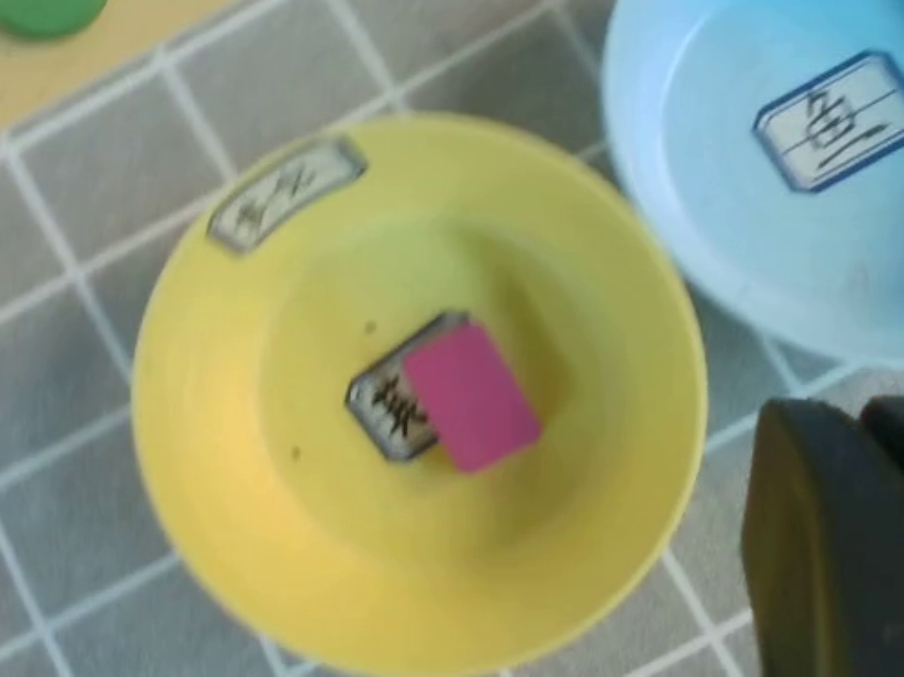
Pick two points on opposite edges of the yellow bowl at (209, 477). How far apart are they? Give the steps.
Actual size ≈ 12.0 cm
Edges: (132, 395), (705, 395)
Size in the image = 705 - 132 = 573 px
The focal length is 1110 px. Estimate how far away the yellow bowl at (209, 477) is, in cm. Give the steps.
Distance from the camera = focal length × actual size / size in the image = 1110 × 12.0 / 573 = 23.2 cm
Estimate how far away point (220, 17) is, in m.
0.30
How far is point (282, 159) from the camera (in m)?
0.24
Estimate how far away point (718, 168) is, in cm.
27.8
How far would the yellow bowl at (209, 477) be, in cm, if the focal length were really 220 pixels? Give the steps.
Distance from the camera = focal length × actual size / size in the image = 220 × 12.0 / 573 = 4.6 cm
